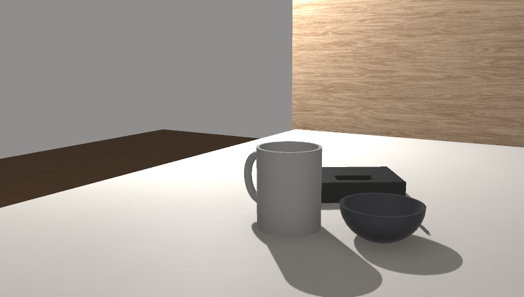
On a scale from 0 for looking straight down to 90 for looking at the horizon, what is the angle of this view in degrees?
80 degrees

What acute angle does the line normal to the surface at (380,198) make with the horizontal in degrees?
8 degrees

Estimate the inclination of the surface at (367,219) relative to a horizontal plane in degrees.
82 degrees

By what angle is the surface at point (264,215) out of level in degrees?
90 degrees

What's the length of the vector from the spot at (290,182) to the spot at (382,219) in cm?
10.3cm

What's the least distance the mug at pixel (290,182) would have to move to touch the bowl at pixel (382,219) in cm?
2.3cm

